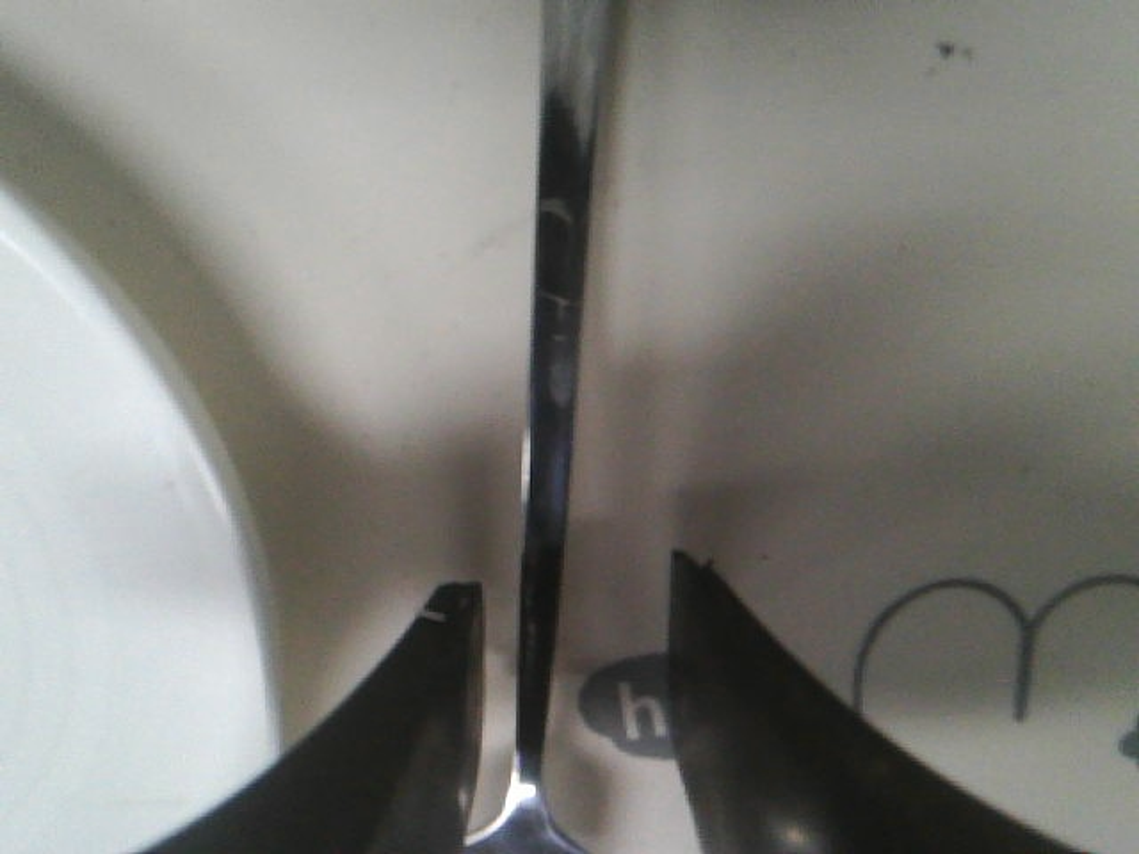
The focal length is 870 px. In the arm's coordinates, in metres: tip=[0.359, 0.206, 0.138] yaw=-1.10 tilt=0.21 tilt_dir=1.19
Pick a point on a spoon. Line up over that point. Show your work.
Spoon: at (566, 57)
Where the gripper would land: (599, 599)
Offset right in the picture ~ -0.003 m
Offset up in the picture ~ 0.076 m
Picture right, in the arm's axes = (cos(yaw), sin(yaw)) = (cos(-1.10), sin(-1.10)) = (0.454, -0.891)
Picture up, in the arm's axes = (-sin(yaw), cos(yaw)) = (0.891, 0.454)
Move = offset right * picture right + offset up * picture up = -0.003 * (0.454, -0.891) + 0.076 * (0.891, 0.454) = (0.066, 0.037) m
Target = tip + move = (0.359, 0.206) + (0.066, 0.037) = (0.425, 0.243) m
Distance to move = sqrt(0.066**2 + 0.037**2) = 0.076 m
Lined up already (within 0.02 m)? 0.076 >= 0.02, so no
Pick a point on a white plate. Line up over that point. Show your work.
White plate: at (136, 716)
Where the gripper would land: (599, 599)
Offset right in the picture ~ -0.072 m
Offset up in the picture ~ -0.017 m
Picture right, in the arm's axes = (cos(yaw), sin(yaw)) = (cos(-1.10), sin(-1.10)) = (0.454, -0.891)
Picture up, in the arm's axes = (-sin(yaw), cos(yaw)) = (0.891, 0.454)
Move = offset right * picture right + offset up * picture up = -0.072 * (0.454, -0.891) + (-0.017) * (0.891, 0.454) = (-0.048, 0.056) m
Target = tip + move = (0.359, 0.206) + (-0.048, 0.056) = (0.311, 0.262) m
Distance to move = sqrt((-0.048)**2 + 0.056**2) = 0.074 m
Lined up already (within 0.02 m)? 0.074 >= 0.02, so no
